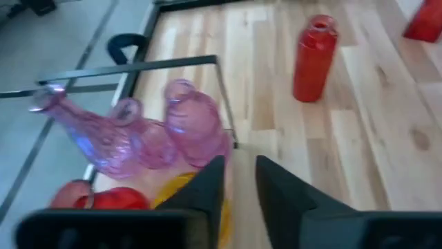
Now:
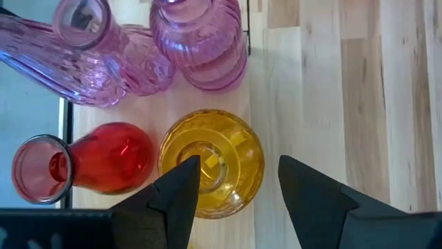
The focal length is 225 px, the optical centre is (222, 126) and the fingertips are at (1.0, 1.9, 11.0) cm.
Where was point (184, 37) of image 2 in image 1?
[183, 124]
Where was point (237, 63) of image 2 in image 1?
[219, 146]
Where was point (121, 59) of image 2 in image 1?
[142, 138]
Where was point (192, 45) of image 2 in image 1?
[187, 129]
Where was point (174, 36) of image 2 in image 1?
[177, 123]
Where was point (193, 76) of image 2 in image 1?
[188, 154]
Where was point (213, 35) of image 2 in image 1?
[201, 123]
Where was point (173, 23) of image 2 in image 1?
[176, 116]
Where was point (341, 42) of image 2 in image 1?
[307, 140]
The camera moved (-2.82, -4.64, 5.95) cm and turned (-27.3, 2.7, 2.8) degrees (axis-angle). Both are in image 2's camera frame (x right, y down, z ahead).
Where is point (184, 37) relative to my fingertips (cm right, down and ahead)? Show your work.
In image 1: (183, 124)
Lens distortion: small
With the camera's turn undone = (183, 124) rotated by (27.3, -2.7, -2.8) degrees = (163, 9)
Disparity in y = 9 - 37 = -28 px
Pixels from centre = 9 - 126 = -117 px
Depth = (focal length * move down - pixels from centre * move ahead) / disparity = (225 * (-4.64) - (-117) * 5.95) / (-28) = (-1044 - (-696.15)) / (-28) = -347.85 / (-28) = 12.4 cm
Right of the camera = (x - centre x) * depth / focal length = (184 - 222) * 12.4 / 225 = -2.1 cm
Down from the camera = (y - centre y) * depth / focal length = (37 - 126) * 12.4 / 225 = -4.9 cm
From the fingertips = (right, down, depth) - fingertips = (-2.1, -4.9, 12.4) - (1.0, 1.9, 11.0) = (-3.1, -6.8, 1.4) cm
Between the fingers? no
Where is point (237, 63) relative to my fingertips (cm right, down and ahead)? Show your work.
In image 1: (219, 146)
Lens distortion: small
With the camera's turn undone = (219, 146) rotated by (27.3, -2.7, -2.8) degrees = (206, 34)
Disparity in x = 206 - 237 = -31 px
Pixels from centre = 206 - 222 = -16 px
Depth = (focal length * move right - pixels from centre * move ahead) / disparity = (225 * (-2.82) - (-16) * 5.95) / (-31) = (-634.5 - (-95.2)) / (-31) = -539.3 / (-31) = 17.4 cm
Right of the camera = (x - centre x) * depth / focal length = (237 - 222) * 17.4 / 225 = 1.2 cm
Down from the camera = (y - centre y) * depth / focal length = (63 - 126) * 17.4 / 225 = -4.9 cm
From the fingertips = (right, down, depth) - fingertips = (1.2, -4.9, 17.4) - (1.0, 1.9, 11.0) = (0.2, -6.8, 6.4) cm
Between the fingers? no
